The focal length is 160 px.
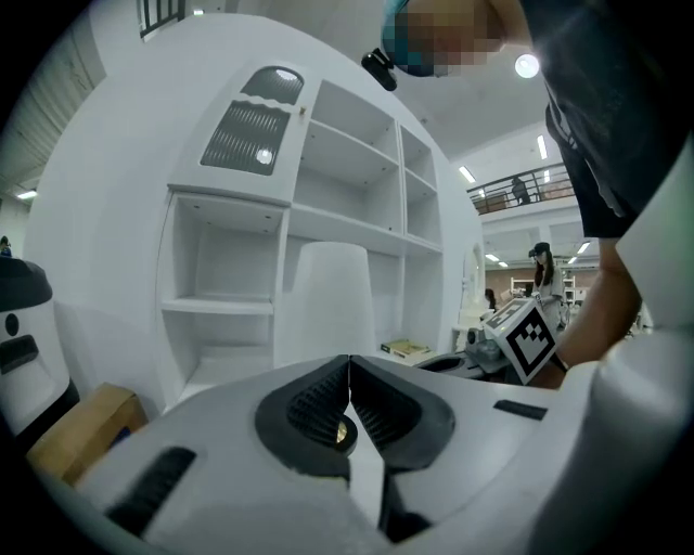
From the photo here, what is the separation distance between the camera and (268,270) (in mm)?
554

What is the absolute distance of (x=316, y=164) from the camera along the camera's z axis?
23.57 inches

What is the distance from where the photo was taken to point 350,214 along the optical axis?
0.727 meters

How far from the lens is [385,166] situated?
58.7 cm

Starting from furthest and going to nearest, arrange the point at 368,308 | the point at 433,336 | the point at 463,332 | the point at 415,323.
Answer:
the point at 463,332 > the point at 415,323 > the point at 433,336 > the point at 368,308

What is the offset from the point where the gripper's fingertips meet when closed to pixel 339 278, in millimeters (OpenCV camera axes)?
(-17, -50, 103)

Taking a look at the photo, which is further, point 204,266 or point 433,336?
point 433,336

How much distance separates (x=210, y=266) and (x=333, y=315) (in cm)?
50.7

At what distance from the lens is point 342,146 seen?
499mm

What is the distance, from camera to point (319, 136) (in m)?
0.450

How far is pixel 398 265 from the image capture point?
2.927 ft

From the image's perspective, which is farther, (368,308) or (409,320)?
(409,320)

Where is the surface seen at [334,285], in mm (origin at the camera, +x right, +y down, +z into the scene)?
(-15, 13, 209)

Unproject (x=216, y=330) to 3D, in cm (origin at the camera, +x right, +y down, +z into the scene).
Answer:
(-44.7, 18.8, 46.1)

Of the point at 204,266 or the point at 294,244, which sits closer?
the point at 204,266

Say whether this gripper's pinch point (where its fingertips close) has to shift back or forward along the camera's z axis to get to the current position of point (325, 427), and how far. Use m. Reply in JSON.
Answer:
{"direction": "back", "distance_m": 0.039}

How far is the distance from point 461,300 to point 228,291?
1687mm

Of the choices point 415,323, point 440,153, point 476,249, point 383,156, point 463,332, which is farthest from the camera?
point 476,249

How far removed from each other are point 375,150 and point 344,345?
64.9 centimetres

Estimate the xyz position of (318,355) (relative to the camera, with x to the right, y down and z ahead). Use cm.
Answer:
(-3.6, 10.0, 19.2)

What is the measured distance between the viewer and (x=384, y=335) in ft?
2.677

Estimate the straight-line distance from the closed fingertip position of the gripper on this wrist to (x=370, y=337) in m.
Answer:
0.124

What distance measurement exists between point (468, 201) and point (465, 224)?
46.3 centimetres

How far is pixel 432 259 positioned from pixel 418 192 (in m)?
0.345

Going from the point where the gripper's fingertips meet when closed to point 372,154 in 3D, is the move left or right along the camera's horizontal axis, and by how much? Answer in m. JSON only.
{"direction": "right", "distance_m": 0.089}

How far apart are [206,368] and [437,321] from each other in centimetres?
93.7

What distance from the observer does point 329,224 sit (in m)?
0.477
